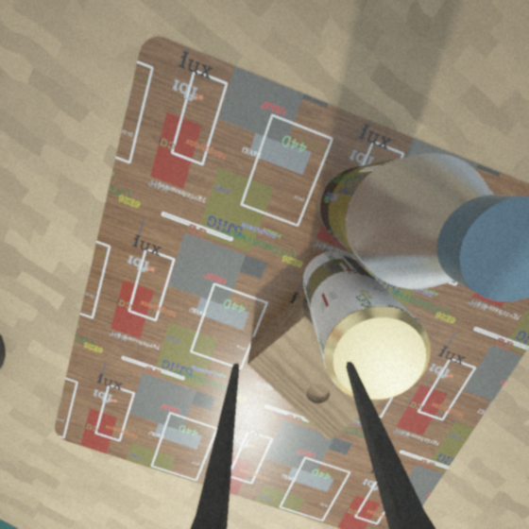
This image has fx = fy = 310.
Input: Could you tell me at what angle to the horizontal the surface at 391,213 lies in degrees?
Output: 64 degrees
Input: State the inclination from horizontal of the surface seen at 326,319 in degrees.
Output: 90 degrees
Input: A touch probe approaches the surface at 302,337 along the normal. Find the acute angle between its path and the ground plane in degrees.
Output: 90 degrees
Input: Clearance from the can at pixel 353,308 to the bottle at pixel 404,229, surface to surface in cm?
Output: 1.0 cm
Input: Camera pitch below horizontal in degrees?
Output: 75 degrees
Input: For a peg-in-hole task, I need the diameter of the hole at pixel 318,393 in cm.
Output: 2.0 cm
